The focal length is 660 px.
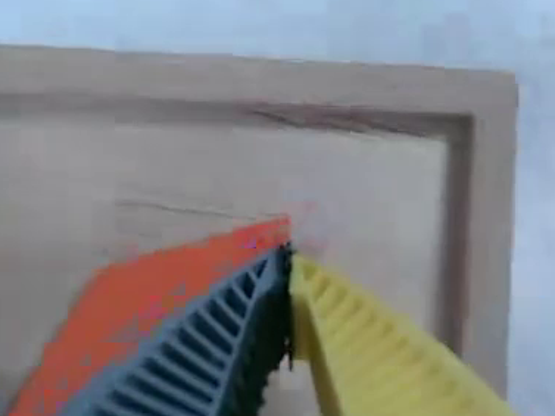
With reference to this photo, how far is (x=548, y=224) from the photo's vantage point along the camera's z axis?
0.492 feet

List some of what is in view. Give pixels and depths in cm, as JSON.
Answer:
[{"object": "wooden tray", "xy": [492, 171], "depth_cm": 14.5}]

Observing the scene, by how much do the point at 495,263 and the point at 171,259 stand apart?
0.071 metres

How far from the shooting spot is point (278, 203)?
148 mm

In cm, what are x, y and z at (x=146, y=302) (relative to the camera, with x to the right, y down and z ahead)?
(-2.7, 2.0, 14.4)

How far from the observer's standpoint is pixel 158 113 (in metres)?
0.147

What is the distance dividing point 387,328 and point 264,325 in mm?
20

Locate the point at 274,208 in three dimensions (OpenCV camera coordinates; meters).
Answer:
(-0.001, 0.000, 0.148)

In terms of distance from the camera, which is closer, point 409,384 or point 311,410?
point 409,384

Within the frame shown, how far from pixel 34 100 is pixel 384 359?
9.5 centimetres

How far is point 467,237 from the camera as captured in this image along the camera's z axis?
0.146 meters

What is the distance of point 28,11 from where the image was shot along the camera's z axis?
5.84 inches

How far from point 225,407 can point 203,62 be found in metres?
0.079

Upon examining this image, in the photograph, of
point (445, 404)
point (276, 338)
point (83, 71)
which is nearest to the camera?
point (445, 404)

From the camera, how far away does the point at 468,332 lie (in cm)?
14.5

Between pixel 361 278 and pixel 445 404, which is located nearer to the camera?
pixel 445 404

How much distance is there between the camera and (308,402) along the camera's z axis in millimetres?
148

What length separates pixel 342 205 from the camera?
14.8 centimetres
